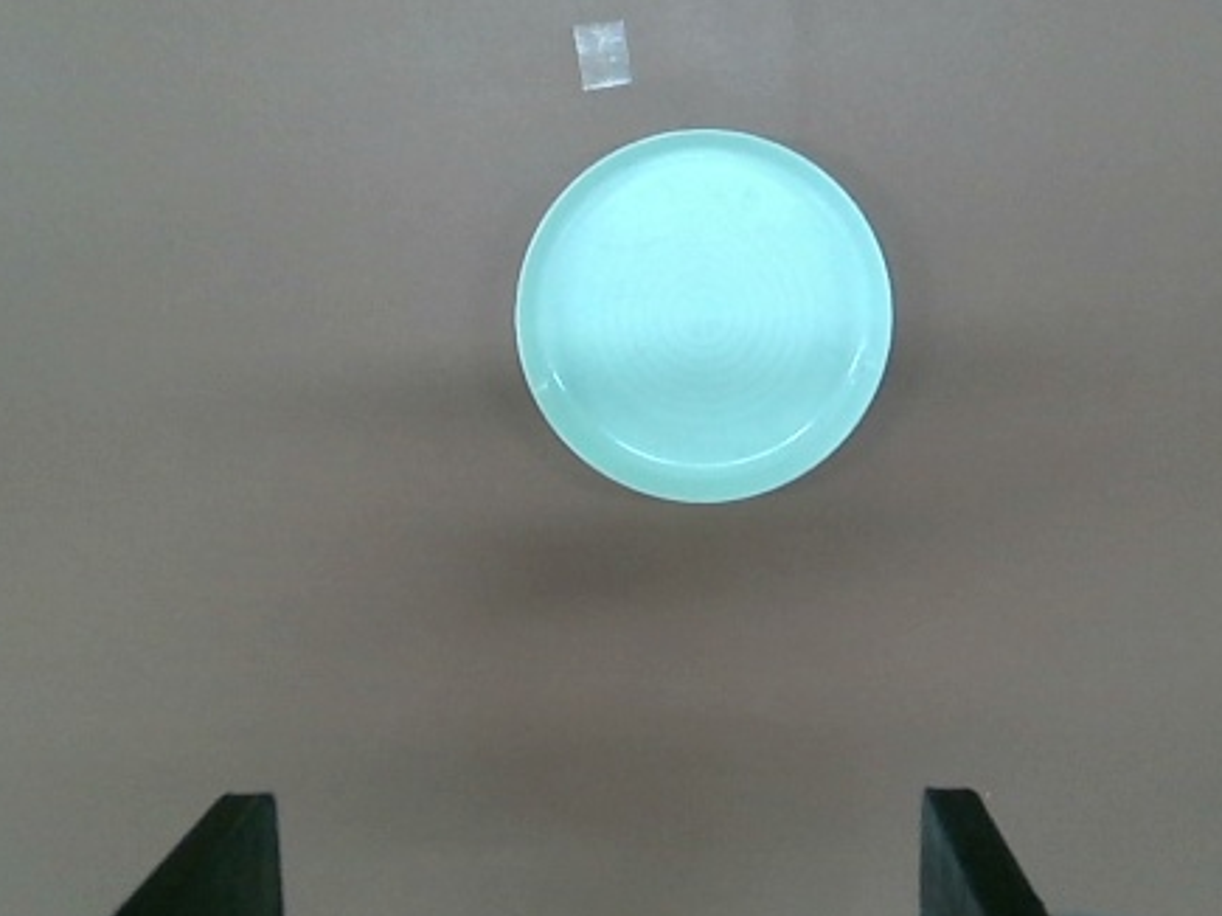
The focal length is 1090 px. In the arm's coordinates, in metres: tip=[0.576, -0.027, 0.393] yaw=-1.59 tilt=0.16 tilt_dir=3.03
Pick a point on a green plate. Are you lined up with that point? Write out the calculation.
Green plate: pixel (706, 318)
Where the gripper would land: (658, 335)
Gap right in the picture ≈ 0.024 m
Gap up in the picture ≈ 0.007 m
Picture right, in the arm's axes = (cos(yaw), sin(yaw)) = (cos(-1.59), sin(-1.59)) = (-0.019, -1.000)
Picture up, in the arm's axes = (-sin(yaw), cos(yaw)) = (1.000, -0.019)
Move = gap right × picture right + gap up × picture up = 0.024 × (-0.019, -1.000) + 0.007 × (1.000, -0.019) = (0.007, -0.024) m
Target = tip + move = (0.576, -0.027) + (0.007, -0.024) = (0.583, -0.051) m
Distance to move = √(0.007² + (-0.024)²) = 0.025 m
Lined up (within 0.02 m)? 0.025 ≥ 0.02, so no
